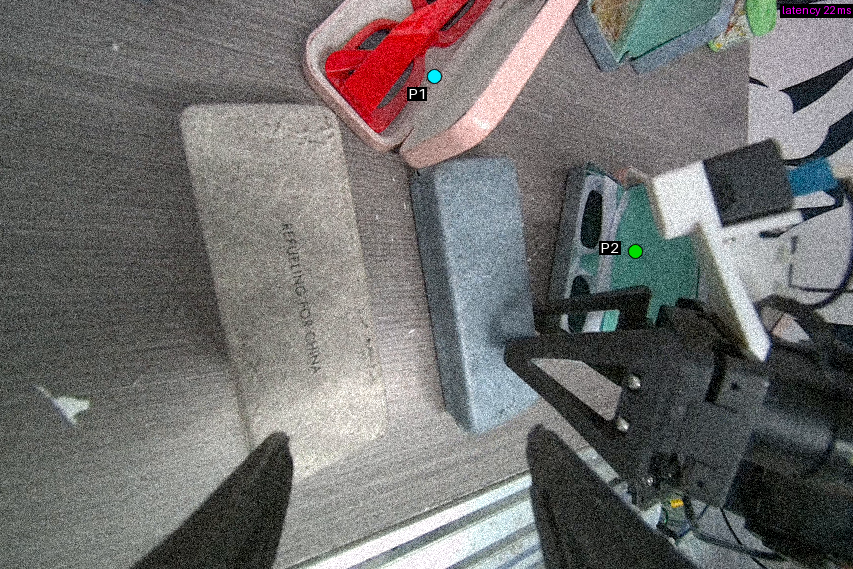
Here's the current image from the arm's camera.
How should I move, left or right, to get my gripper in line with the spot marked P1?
right
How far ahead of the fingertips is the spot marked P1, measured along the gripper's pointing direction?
173 mm
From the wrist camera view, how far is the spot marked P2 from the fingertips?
286 mm
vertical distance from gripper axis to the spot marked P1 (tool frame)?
98 mm up
